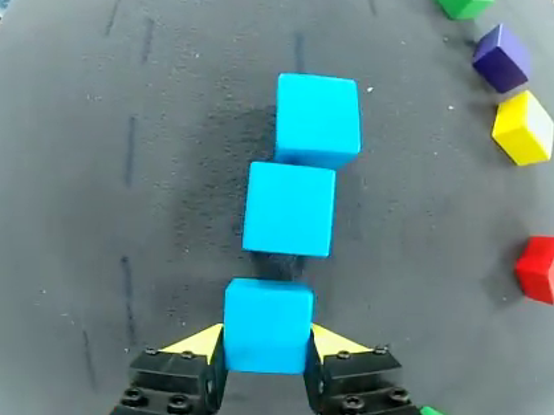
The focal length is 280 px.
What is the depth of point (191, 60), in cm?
12.1
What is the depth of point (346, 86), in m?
0.092
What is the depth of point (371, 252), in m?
0.121
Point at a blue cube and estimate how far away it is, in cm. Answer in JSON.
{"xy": [265, 325], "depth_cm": 9.1}
